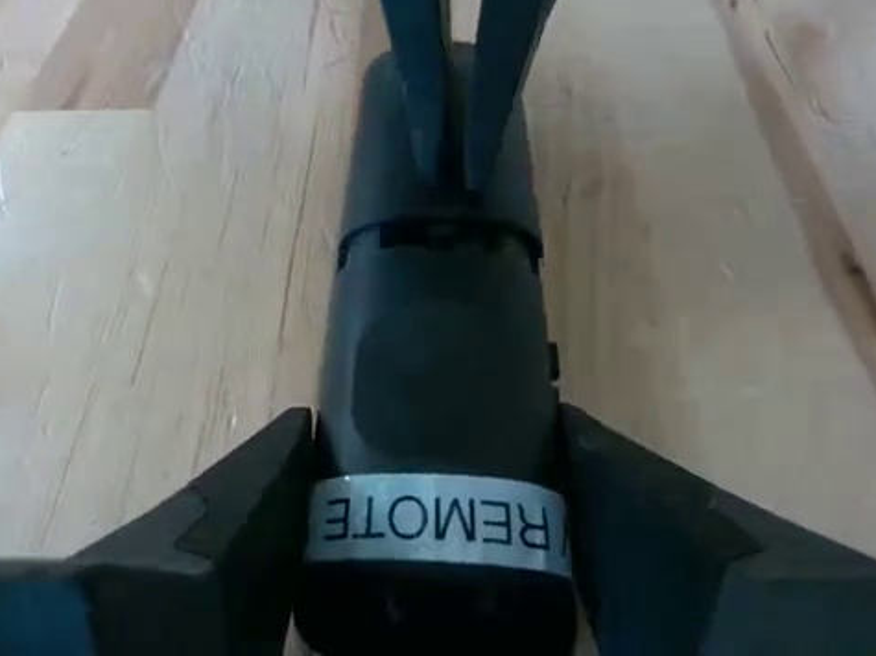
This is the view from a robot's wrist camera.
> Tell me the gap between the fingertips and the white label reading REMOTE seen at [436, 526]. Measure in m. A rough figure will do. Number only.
0.03
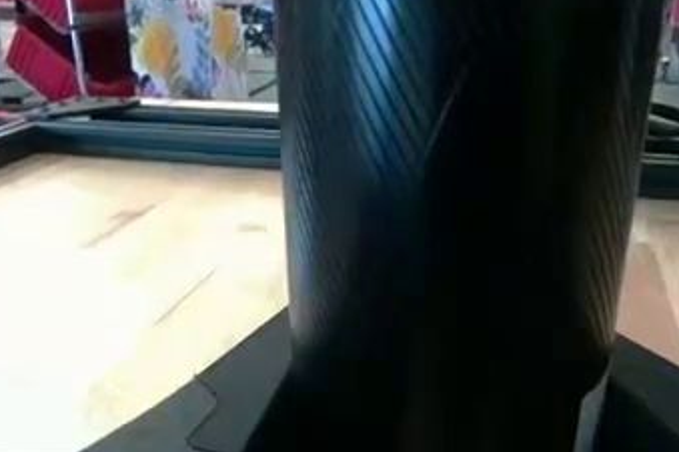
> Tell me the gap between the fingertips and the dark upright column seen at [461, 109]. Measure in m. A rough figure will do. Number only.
0.06
